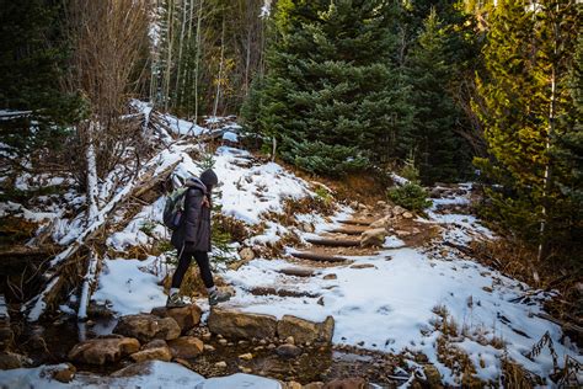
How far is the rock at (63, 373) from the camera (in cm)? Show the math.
Opposite edges: (52, 373), (75, 373)
Real size: about 22.2 cm
Size in pixels = 75 - 52 = 23 px
Focal length: about 400 px
Depth = focal length * real size / size in pixels = 400 * 22.2 / 23 = 386.1 cm
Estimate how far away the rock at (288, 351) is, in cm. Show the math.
Opposite edges: (275, 350), (301, 350)
Real size: about 31.9 cm
Size in pixels = 301 - 275 = 26 px
Depth = focal length * real size / size in pixels = 400 * 31.9 / 26 = 490.8 cm
